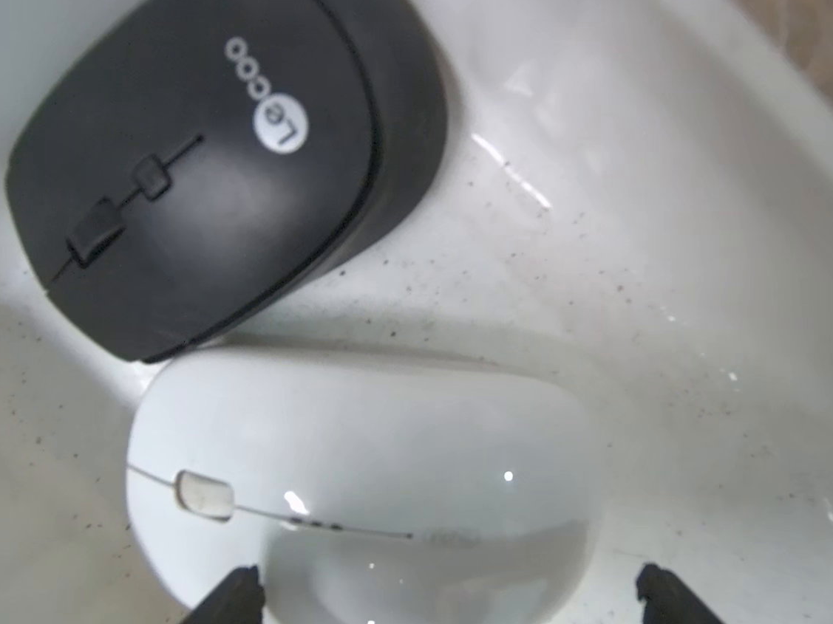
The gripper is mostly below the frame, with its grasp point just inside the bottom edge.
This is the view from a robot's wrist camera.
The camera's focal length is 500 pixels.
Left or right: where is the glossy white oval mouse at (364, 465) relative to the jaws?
Left.

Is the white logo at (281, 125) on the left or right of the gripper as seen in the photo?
Left.

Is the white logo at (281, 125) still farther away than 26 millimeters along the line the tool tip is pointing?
Yes.

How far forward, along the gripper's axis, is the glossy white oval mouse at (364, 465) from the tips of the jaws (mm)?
16 millimeters.

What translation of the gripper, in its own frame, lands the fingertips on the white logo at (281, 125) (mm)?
Left by 33 millimeters, up by 76 millimeters and forward by 37 millimeters.

